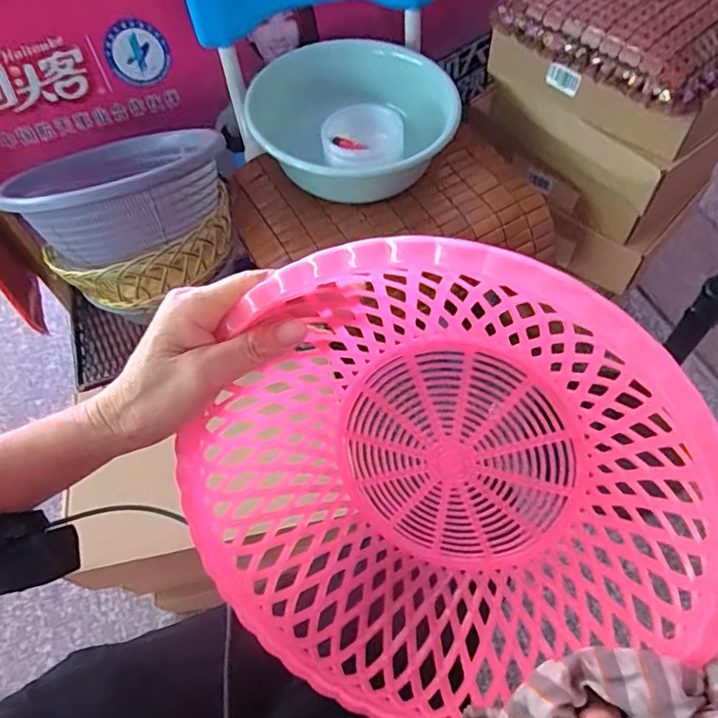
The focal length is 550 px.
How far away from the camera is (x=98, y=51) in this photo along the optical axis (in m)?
0.805

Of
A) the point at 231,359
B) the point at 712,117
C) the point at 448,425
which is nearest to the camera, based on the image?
the point at 231,359

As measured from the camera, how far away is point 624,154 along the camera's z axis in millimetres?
747

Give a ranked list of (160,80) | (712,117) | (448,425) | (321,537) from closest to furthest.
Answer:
(448,425)
(321,537)
(712,117)
(160,80)

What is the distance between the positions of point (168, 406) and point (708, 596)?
283mm

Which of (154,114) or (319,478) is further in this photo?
(154,114)

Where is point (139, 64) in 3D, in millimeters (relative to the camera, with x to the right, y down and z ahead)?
(-308, -411, 834)

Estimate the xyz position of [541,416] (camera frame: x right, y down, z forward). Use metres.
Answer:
(0.115, 0.037, 0.336)

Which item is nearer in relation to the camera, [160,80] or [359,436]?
[359,436]

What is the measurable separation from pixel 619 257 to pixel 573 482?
62.4cm

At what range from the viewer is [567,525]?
1.143 feet

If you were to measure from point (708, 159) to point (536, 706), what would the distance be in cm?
80.6

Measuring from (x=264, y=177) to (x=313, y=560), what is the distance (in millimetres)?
631

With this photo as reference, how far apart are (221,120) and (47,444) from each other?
0.745m

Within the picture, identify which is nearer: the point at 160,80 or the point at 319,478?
the point at 319,478

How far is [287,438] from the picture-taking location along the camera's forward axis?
1.266 ft

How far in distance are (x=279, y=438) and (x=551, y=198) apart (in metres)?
0.699

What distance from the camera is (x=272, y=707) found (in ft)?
1.185

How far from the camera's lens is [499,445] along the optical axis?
1.150 feet

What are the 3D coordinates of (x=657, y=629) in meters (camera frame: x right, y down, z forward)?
(0.162, 0.147, 0.276)

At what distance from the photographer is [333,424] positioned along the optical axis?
1.288 ft

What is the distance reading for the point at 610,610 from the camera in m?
0.310

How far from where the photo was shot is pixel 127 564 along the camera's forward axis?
62.3 cm
